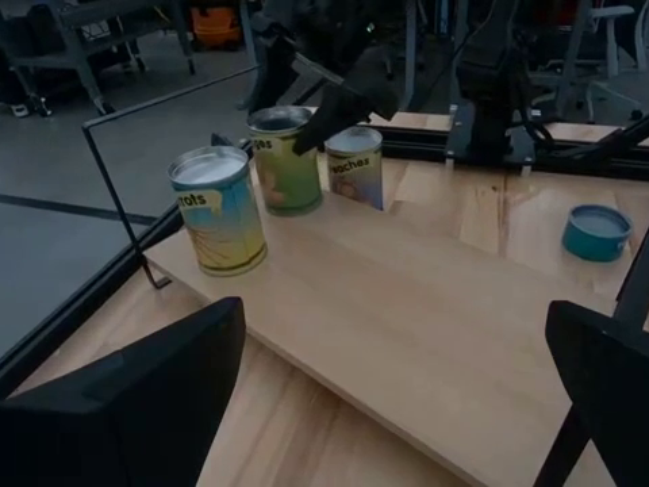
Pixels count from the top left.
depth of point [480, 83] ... 55.1 cm
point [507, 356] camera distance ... 30.7 cm
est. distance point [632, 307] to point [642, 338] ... 10.1 cm
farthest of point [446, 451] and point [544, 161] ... point [544, 161]
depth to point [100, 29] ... 379.0 cm
